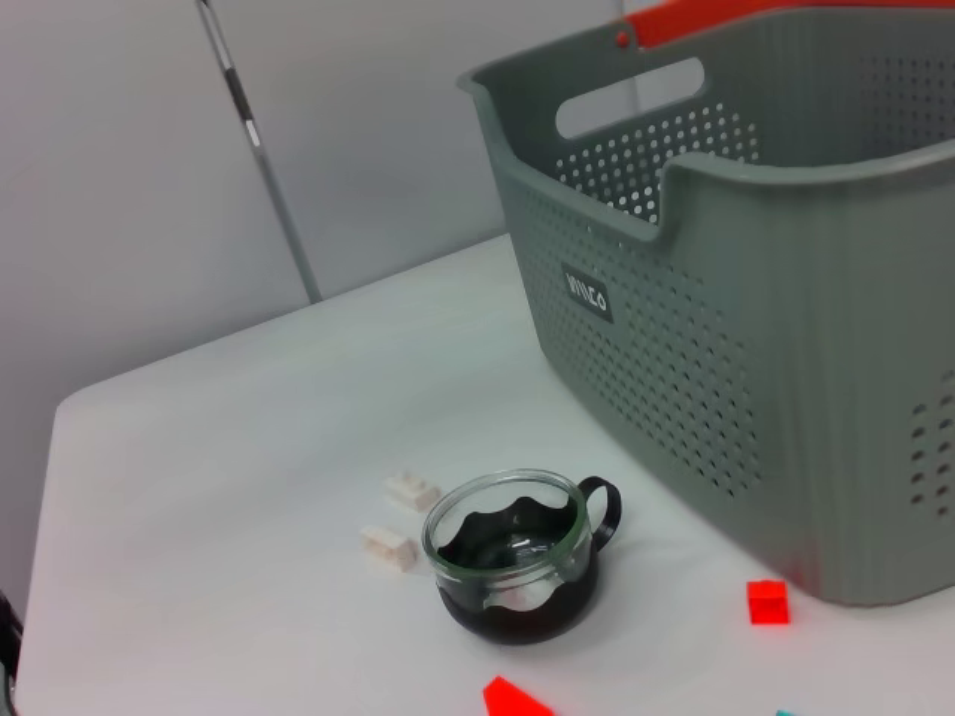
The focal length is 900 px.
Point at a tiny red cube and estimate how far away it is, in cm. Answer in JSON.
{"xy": [767, 597], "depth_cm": 38.0}
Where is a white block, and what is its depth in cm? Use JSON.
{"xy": [393, 548], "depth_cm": 48.8}
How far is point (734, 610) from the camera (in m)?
0.402
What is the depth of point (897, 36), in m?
0.552
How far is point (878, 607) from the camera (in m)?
0.382
